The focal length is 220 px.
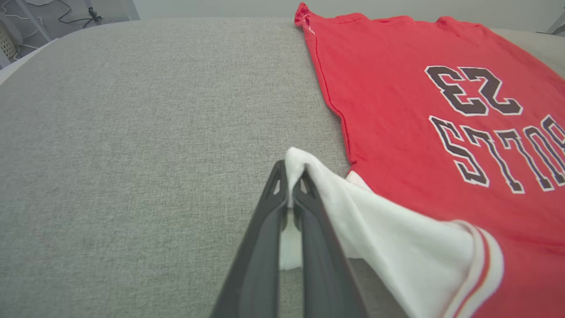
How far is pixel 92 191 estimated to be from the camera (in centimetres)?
13.8

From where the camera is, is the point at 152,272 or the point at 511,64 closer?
the point at 152,272

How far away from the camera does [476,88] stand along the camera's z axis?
8.76 inches

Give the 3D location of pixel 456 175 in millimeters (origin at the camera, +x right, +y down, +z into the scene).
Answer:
(129, 17, 155)

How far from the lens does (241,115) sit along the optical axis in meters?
0.181

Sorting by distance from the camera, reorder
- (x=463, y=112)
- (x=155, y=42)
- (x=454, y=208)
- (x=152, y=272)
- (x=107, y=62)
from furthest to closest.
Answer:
(x=155, y=42) → (x=107, y=62) → (x=463, y=112) → (x=454, y=208) → (x=152, y=272)

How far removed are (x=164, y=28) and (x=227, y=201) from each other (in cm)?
26.2

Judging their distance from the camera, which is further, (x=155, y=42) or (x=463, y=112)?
(x=155, y=42)

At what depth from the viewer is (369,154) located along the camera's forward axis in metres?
0.162

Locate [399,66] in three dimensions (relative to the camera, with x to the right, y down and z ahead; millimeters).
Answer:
(131, -94, 237)

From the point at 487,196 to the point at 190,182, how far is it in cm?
20.7

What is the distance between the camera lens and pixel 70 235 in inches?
4.81

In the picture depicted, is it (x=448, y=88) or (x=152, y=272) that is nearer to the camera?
(x=152, y=272)

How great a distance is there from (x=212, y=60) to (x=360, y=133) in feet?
0.554

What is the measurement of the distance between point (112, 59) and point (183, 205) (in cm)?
20.1

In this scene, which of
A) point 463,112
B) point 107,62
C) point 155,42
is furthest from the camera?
point 155,42

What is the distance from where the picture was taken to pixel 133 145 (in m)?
0.159

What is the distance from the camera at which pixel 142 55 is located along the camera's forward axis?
231 mm

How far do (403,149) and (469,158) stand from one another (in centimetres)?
5.3

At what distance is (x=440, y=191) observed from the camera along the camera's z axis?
0.481 ft

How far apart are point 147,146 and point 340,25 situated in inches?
10.64

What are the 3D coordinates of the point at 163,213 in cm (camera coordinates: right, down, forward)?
(-7.4, 3.8, 13.3)

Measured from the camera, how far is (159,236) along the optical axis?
0.126m
